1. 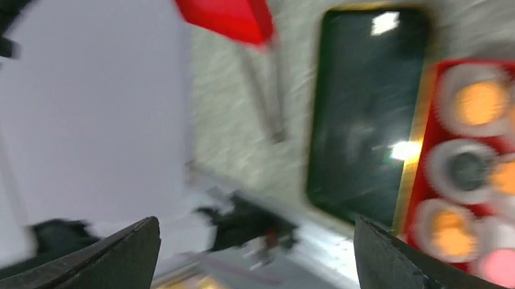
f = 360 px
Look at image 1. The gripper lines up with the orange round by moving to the right.
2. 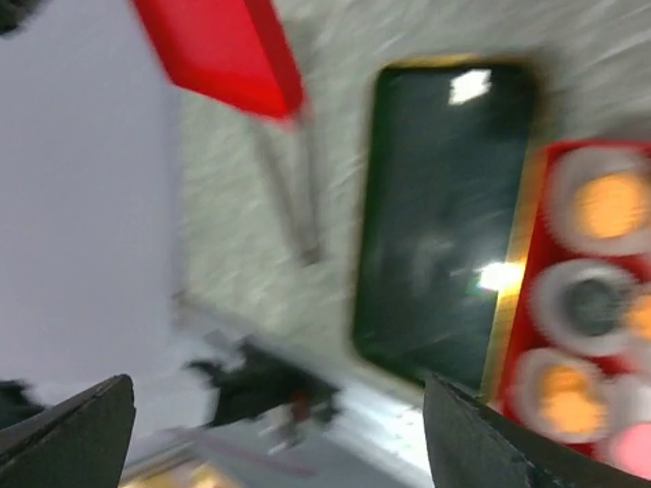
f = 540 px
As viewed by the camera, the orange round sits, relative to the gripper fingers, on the right.
